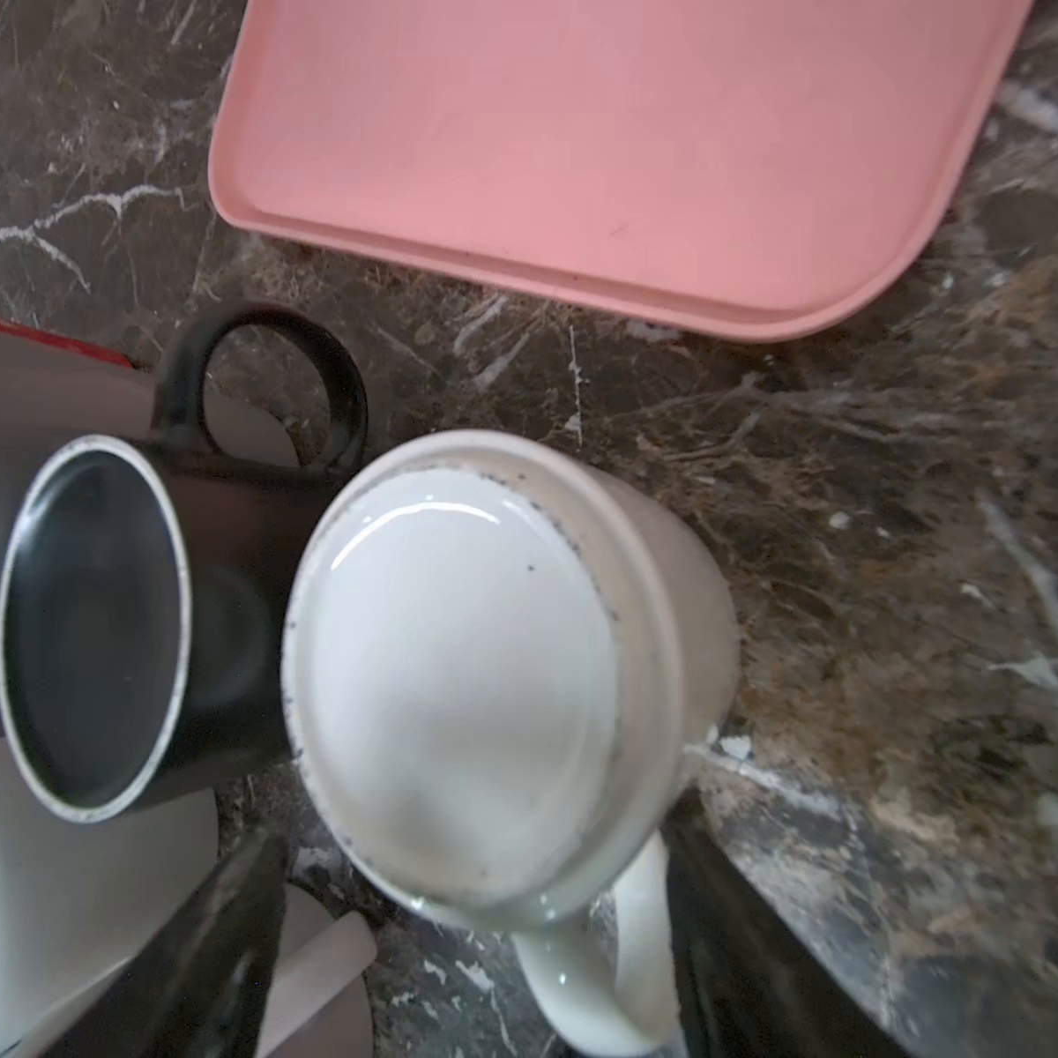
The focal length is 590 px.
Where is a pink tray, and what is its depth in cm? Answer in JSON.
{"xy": [688, 163], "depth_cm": 16.4}
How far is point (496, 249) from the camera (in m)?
0.193
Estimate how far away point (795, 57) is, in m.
0.152
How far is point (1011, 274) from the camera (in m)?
0.130
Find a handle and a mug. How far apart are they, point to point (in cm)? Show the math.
Handle: at (611, 1016), depth ≈ 10.7 cm
Mug: at (511, 659), depth ≈ 9.7 cm
Difference across the image ≈ 6.6 cm
Depth difference = 10.7 − 9.7 = 1.0 cm
Distance = √(difference across the image² + depth difference²) = √(6.6² + 1.0²) = 6.7 cm
